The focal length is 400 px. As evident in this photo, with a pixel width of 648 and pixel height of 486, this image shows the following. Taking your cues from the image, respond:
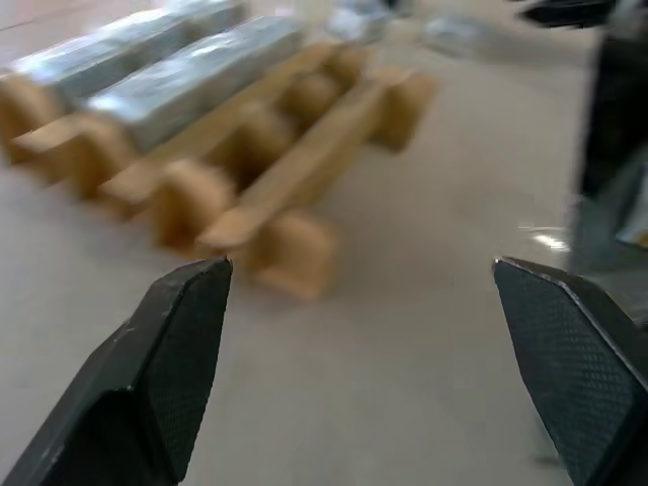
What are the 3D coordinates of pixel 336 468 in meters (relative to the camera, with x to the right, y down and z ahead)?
(0.004, 0.069, 0.121)

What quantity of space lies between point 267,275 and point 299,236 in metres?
0.024

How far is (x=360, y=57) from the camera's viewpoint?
0.245 metres

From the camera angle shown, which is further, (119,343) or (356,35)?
(356,35)

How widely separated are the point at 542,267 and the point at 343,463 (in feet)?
0.278

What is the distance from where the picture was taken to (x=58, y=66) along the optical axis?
0.568ft

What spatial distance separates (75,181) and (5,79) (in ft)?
0.172

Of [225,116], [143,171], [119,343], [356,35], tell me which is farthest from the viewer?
[356,35]

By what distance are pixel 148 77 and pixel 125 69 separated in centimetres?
3.1

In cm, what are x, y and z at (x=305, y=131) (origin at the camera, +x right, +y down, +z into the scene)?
(-1.0, -6.1, 21.7)

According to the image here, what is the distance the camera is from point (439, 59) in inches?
14.19

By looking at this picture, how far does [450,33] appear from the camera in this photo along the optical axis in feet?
1.310

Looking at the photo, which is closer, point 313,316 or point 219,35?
point 313,316

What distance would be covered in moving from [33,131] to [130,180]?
0.054 meters

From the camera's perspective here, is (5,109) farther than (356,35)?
No

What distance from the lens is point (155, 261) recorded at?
163mm

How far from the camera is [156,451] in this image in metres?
0.062

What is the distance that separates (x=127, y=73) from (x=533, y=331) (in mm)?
212

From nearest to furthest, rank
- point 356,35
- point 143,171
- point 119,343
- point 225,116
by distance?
point 119,343, point 143,171, point 225,116, point 356,35

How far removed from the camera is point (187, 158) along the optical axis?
16.4 cm

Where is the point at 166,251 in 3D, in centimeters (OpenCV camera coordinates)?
(-6.6, 0.3, 16.7)

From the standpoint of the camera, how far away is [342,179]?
0.226m

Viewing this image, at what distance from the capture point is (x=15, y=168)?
0.592 feet
